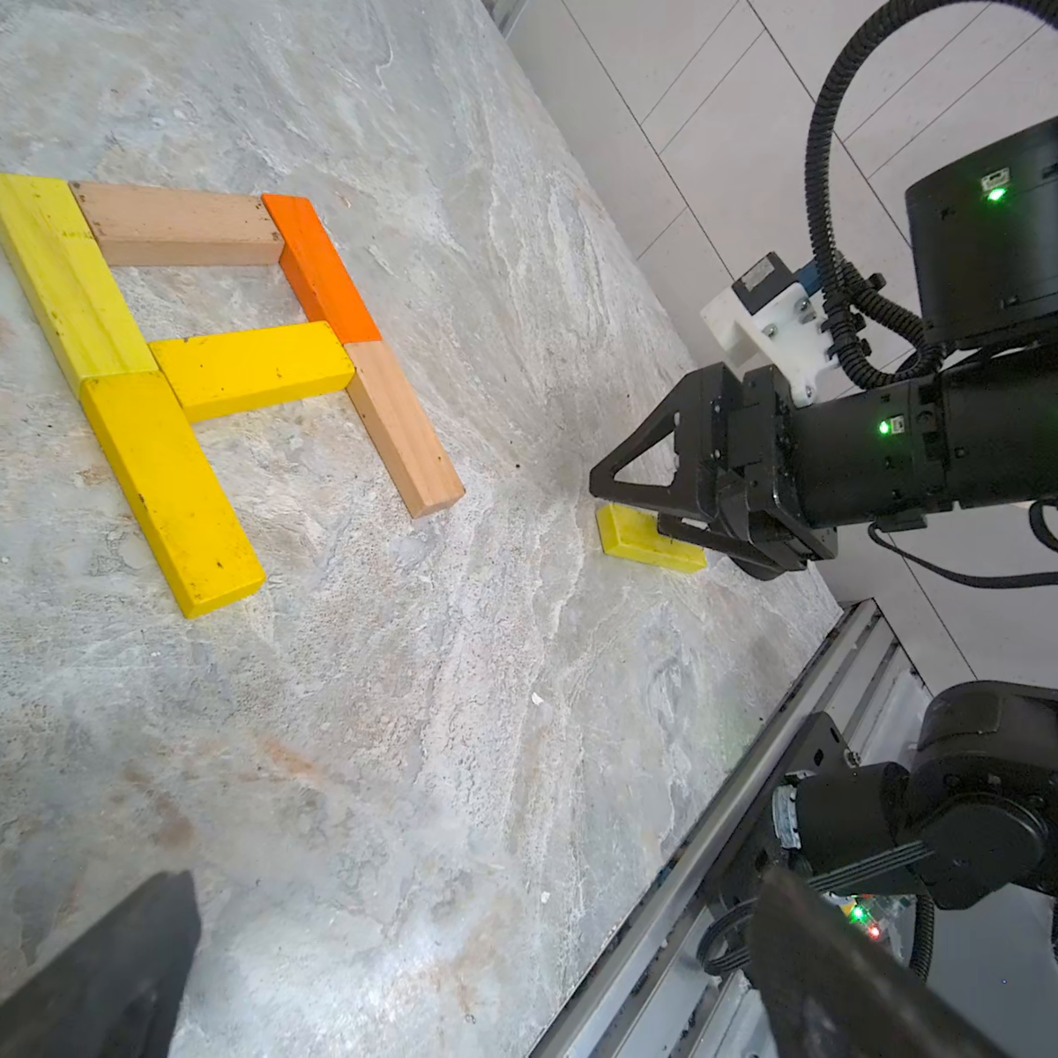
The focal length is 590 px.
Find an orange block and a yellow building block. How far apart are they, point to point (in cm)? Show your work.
Orange block: at (311, 262), depth: about 30.9 cm
Yellow building block: at (252, 368), depth: about 26.0 cm
Gap across the image: about 6.8 cm
Depth gap = 30.9 - 26.0 = 4.9 cm
Straight-line distance = sqrt(gap across the image^2 + depth gap^2) = sqrt(6.8^2 + 4.9^2) = 8.4 cm
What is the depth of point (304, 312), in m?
0.311
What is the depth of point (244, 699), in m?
0.217
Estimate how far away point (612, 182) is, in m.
0.665
